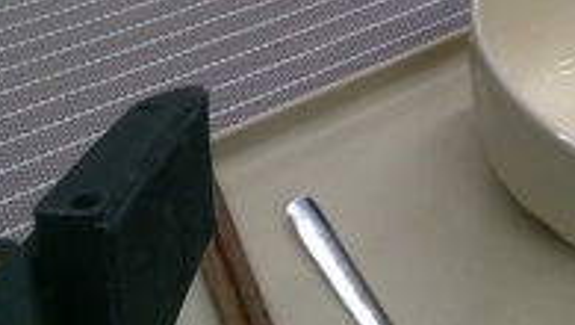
Where along the depth axis is the point at (193, 190), counting from the camera? [cm]
Answer:
9.5
Estimate how far from the lens the point at (125, 19) is. [cm]
Answer:
27.9
Find which of the point at (181, 231) and the point at (399, 308) lies farther from the camera.
Answer:
point at (399, 308)
Which is farther away in this picture, the point at (258, 110) or the point at (86, 291)?
Answer:
point at (258, 110)
How far off is the point at (284, 217) from whoever took this picture? [cm]
Answer:
21.3
what is distance between the point at (86, 291) and the point at (284, 217)
[cm]
Answer:
14.1
